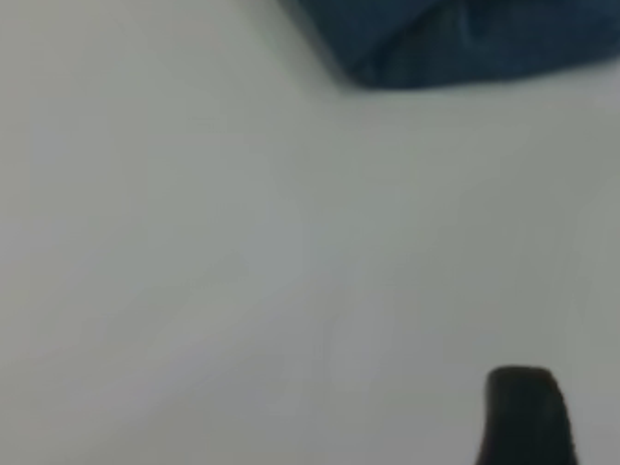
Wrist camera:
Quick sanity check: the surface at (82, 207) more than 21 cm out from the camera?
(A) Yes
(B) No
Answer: (A) Yes
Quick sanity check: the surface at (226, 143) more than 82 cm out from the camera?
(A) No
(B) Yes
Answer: (A) No
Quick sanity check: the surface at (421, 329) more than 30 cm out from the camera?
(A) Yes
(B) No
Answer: (A) Yes
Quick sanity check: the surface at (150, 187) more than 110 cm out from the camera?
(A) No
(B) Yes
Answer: (A) No
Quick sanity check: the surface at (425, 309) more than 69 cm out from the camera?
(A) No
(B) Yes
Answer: (A) No
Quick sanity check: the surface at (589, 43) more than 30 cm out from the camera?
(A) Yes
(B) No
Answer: (A) Yes
